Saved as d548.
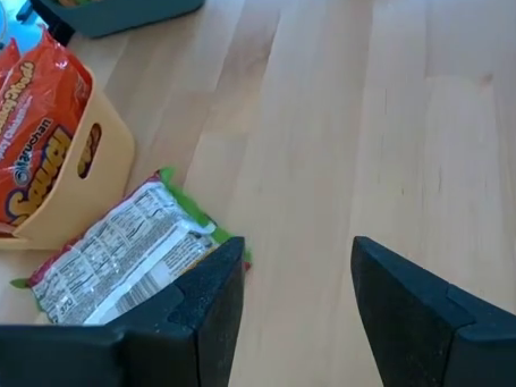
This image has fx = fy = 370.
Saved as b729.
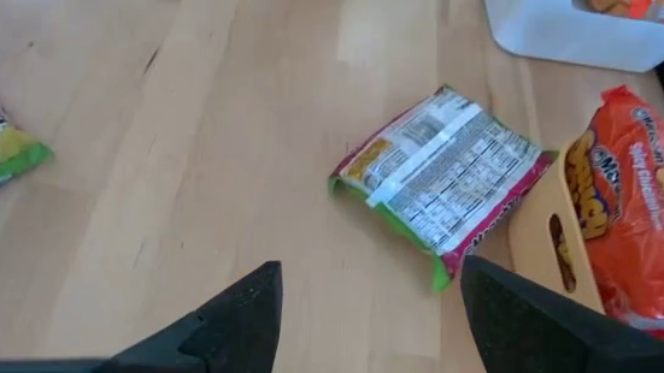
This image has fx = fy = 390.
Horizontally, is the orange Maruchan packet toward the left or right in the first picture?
Left

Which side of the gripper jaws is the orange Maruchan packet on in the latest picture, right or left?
Right

